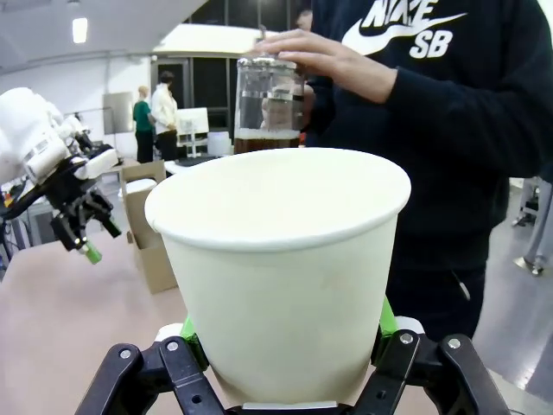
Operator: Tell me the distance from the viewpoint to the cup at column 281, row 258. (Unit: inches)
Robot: Approximately 2.6 in
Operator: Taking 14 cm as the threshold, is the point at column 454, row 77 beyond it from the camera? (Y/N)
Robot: Y
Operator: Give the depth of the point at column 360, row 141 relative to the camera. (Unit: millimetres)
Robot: Approximately 459 mm
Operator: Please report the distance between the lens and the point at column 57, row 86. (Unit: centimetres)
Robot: Approximately 446.0 cm
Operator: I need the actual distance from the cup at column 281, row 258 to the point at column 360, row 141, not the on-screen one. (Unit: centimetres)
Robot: Approximately 42.9 cm
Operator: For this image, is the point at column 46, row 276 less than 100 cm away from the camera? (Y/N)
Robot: Y
